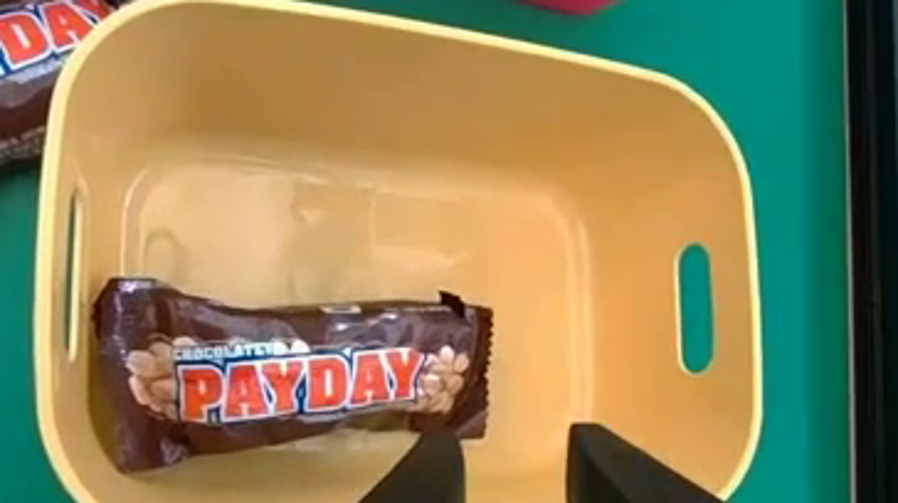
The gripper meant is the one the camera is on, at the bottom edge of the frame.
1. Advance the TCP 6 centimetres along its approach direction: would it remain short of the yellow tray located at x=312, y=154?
Yes
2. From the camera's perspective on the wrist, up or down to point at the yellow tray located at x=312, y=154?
Up
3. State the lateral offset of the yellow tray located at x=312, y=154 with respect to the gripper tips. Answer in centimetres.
Left by 4.1 centimetres
